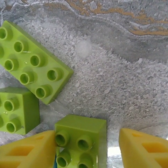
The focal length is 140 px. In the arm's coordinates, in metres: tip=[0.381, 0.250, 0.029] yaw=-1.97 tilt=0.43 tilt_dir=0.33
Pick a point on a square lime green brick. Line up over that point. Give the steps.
Square lime green brick: at (80, 140)
Where the gripper would land: (87, 135)
Gap right in the picture ≈ -0.003 m
Gap up in the picture ≈ 0.001 m
Picture right, in the arm's axes = (cos(yaw), sin(yaw)) = (cos(-1.97), sin(-1.97)) = (-0.389, -0.921)
Picture up, in the arm's axes = (-sin(yaw), cos(yaw)) = (0.921, -0.389)
Move = gap right * picture right + gap up * picture up = -0.003 * (-0.389, -0.921) + 0.001 * (0.921, -0.389) = (0.002, 0.002) m
Goal = tip + move = (0.381, 0.250) + (0.002, 0.002) = (0.383, 0.252) m
Length of the move = sqrt(0.002^2 + 0.002^2) = 0.003 m
Lined up already (within 0.02 m)? 0.003 < 0.02, so yes
